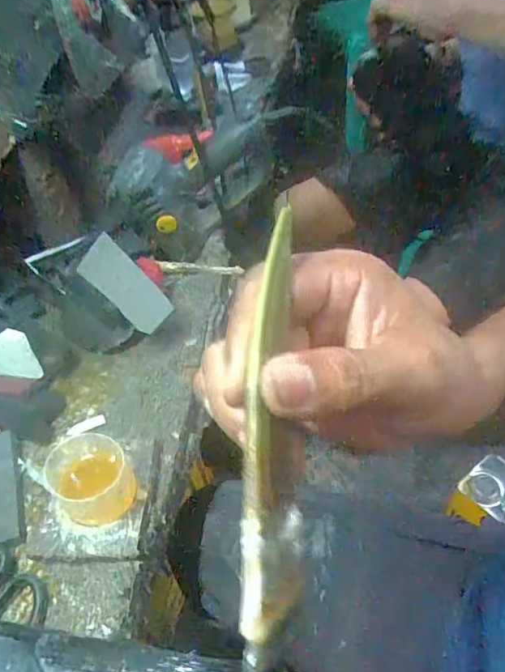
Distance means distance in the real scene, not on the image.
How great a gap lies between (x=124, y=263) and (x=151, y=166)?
18.0cm

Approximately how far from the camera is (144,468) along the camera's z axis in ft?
1.462

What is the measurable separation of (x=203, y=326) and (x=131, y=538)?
0.923 feet

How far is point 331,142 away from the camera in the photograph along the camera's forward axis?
0.637 meters

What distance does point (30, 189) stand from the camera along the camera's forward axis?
2.273ft

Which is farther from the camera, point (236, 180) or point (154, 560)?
point (236, 180)

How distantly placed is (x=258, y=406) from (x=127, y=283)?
437 mm

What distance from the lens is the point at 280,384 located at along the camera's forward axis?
143 millimetres

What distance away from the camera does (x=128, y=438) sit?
479 mm

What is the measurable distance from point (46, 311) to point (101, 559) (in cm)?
34.4

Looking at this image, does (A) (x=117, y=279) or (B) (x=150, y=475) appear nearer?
(B) (x=150, y=475)

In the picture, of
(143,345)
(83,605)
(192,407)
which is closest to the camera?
(83,605)

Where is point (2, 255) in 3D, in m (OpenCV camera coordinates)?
(-0.313, -0.092, 0.658)

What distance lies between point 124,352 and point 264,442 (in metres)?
0.457

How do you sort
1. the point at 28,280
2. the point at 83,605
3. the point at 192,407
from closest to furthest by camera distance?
the point at 83,605
the point at 192,407
the point at 28,280

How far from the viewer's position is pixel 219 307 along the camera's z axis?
62.5 centimetres

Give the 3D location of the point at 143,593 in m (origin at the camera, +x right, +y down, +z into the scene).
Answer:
(-0.097, 0.224, 0.390)

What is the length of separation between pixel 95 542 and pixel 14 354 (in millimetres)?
227

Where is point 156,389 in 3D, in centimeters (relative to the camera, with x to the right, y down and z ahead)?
(-10.7, 6.2, 54.0)

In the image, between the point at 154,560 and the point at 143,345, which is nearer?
the point at 154,560

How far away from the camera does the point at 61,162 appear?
0.681 m

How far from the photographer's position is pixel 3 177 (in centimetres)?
67.5

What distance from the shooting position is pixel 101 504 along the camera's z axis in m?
0.415
